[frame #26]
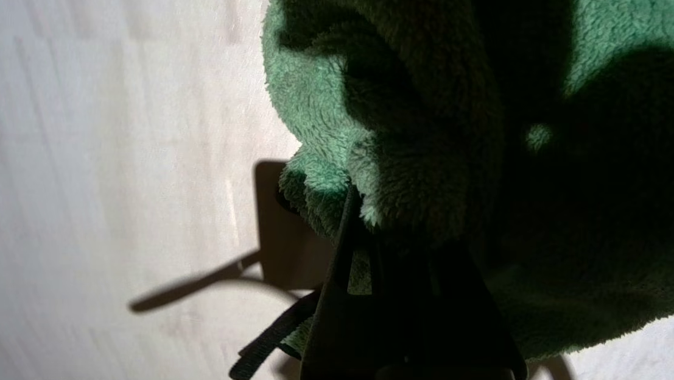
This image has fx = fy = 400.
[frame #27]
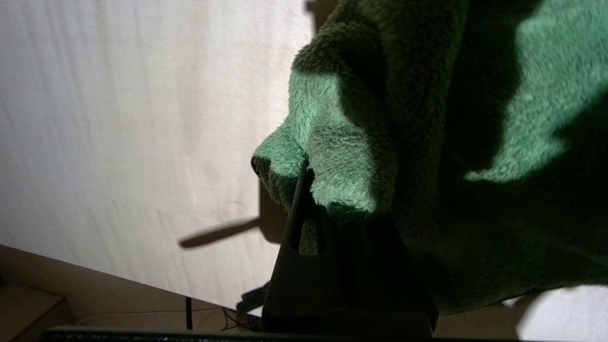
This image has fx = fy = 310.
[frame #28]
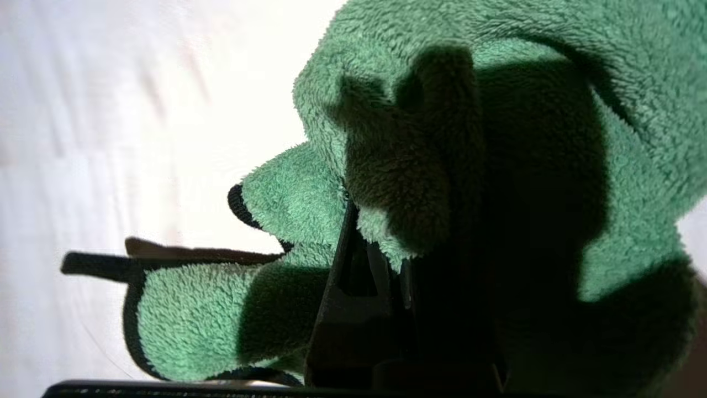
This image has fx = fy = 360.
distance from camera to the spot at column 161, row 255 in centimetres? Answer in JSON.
{"result_cm": 15.2}
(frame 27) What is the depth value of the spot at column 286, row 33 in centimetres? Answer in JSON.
{"result_cm": 12.0}
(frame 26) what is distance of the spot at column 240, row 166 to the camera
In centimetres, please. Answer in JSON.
{"result_cm": 14.0}
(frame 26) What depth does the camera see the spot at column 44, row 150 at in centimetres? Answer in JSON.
{"result_cm": 14.9}
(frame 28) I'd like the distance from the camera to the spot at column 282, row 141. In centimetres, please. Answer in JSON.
{"result_cm": 13.2}
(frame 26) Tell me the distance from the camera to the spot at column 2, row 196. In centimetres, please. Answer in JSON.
{"result_cm": 16.1}
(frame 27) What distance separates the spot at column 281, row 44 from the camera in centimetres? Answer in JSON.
{"result_cm": 12.3}
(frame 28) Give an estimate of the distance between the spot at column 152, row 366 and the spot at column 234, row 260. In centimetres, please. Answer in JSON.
{"result_cm": 5.3}
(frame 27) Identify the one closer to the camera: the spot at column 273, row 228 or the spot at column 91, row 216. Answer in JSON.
{"result": "spot at column 273, row 228"}
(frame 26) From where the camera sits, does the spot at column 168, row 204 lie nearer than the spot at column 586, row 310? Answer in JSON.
{"result": false}
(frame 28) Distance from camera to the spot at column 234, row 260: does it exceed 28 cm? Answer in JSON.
{"result": false}
